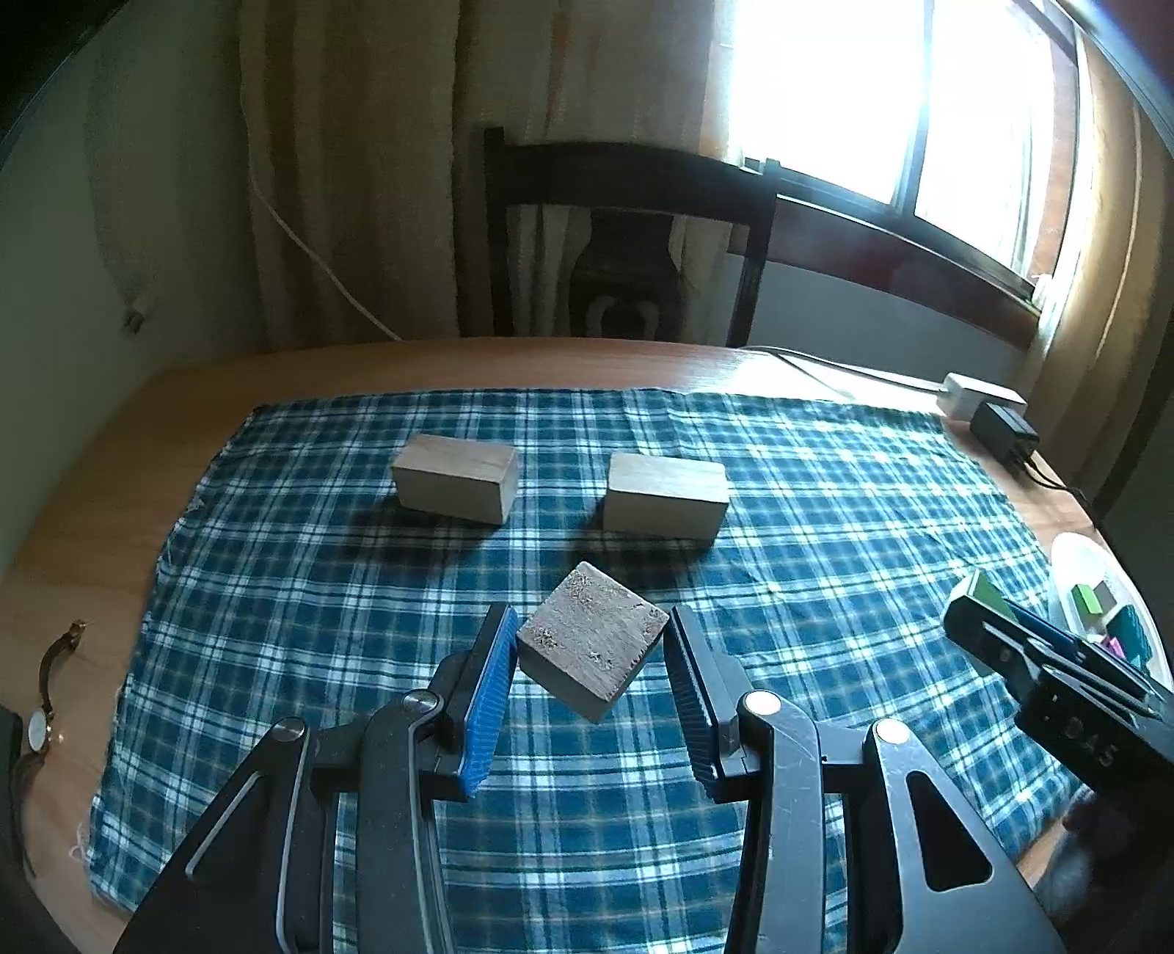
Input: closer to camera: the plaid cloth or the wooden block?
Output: The wooden block
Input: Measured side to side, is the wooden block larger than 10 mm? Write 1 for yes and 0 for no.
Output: 1
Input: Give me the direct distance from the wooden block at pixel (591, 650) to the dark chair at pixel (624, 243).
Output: 586 mm
